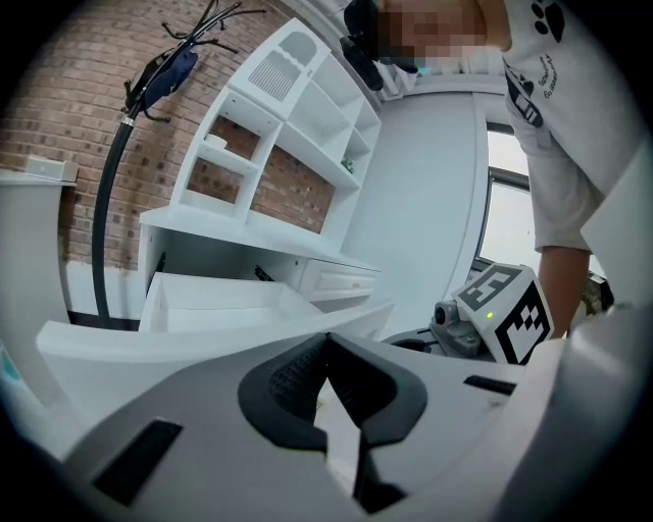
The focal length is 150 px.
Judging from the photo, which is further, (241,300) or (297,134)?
(297,134)

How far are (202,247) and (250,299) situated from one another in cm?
52.2

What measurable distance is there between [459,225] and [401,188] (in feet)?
1.876

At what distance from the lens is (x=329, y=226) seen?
1.240 m

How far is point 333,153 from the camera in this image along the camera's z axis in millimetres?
897

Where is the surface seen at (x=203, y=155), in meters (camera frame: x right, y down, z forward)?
(-0.532, -0.450, 0.502)

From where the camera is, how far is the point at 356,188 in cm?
111.0

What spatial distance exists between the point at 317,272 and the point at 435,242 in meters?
0.990

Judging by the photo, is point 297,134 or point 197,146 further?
point 297,134

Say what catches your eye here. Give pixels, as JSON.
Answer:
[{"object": "panel", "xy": [203, 342]}]

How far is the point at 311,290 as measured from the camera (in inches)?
19.66

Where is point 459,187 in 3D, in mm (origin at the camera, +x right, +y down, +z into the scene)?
(1030, -540, 901)

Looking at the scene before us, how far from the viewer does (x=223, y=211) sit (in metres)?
0.703

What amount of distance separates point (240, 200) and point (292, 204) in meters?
0.461

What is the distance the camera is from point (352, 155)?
3.692 feet

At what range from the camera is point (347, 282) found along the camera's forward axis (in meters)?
0.646

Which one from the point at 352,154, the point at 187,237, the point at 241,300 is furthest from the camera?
the point at 352,154

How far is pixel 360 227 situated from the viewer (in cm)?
141.3
